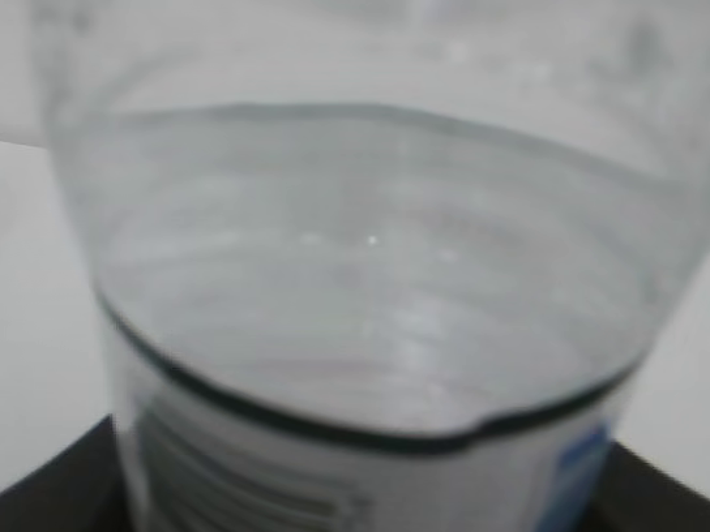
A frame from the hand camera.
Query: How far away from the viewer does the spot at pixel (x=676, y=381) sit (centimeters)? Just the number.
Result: 33.9
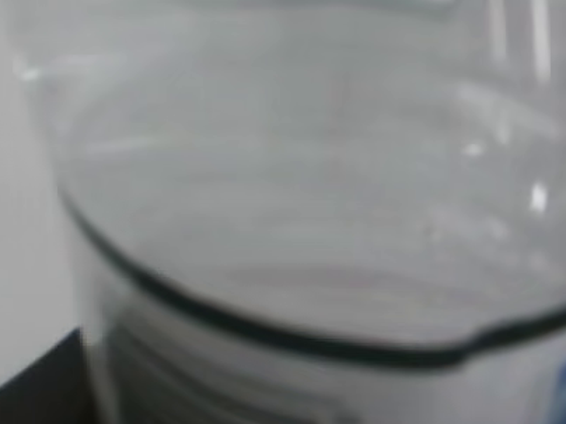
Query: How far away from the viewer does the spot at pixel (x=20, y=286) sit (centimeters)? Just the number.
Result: 37.8
